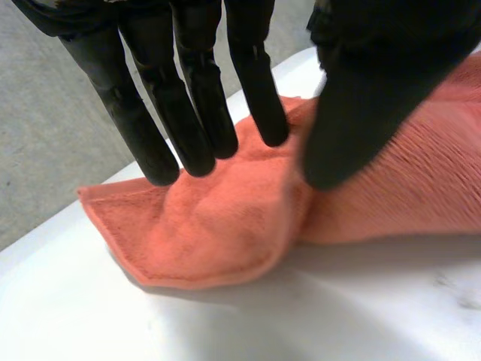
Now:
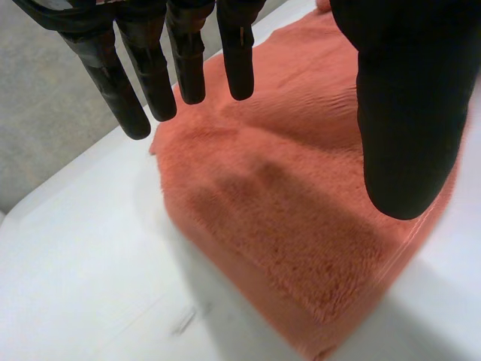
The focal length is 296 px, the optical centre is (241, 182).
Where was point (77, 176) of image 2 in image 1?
out of view
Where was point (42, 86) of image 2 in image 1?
out of view
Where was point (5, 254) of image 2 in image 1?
out of view
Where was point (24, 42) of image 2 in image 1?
out of view
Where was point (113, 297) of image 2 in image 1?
out of view
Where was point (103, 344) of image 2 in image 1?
out of view
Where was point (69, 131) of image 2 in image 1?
out of view
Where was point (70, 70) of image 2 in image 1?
out of view
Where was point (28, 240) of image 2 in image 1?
out of view
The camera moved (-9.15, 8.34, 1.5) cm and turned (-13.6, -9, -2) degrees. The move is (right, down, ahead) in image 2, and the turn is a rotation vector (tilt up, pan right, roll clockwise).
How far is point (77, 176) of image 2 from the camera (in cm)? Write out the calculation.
In image 1: out of view, so can't triangulate
Depth ≈ 49.4 cm
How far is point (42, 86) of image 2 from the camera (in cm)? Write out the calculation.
In image 1: out of view, so can't triangulate
Depth ≈ 56.1 cm
